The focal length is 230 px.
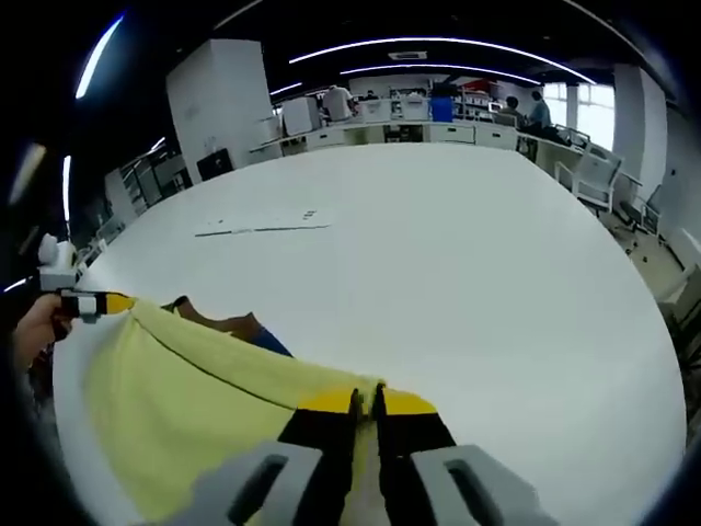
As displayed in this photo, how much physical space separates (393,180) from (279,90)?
594.5 cm

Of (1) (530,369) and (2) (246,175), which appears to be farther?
(2) (246,175)

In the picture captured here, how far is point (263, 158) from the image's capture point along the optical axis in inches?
97.13

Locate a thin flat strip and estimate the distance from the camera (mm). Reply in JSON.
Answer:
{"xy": [263, 229], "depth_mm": 302}

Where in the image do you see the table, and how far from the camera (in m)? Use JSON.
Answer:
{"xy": [460, 252], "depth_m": 0.203}

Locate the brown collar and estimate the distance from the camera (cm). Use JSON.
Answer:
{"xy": [225, 321], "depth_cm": 17.6}

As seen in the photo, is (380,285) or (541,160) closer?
(380,285)

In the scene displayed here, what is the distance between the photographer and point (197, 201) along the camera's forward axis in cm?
58.4

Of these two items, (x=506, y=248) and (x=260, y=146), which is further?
(x=260, y=146)

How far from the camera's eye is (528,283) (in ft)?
0.530

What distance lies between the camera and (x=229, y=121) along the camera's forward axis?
191.0 cm

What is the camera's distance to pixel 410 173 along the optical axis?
0.379 metres

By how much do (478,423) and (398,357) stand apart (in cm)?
6.6

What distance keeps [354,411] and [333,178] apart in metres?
0.423

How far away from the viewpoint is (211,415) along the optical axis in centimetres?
10.9

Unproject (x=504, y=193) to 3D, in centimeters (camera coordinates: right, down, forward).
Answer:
(21.9, -13.3, 28.7)

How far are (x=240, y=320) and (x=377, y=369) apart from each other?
0.120 m

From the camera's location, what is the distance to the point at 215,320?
18.1cm

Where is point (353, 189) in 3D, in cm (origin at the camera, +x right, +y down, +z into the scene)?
(-1.3, -14.9, 35.6)

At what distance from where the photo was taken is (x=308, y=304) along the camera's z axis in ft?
0.607
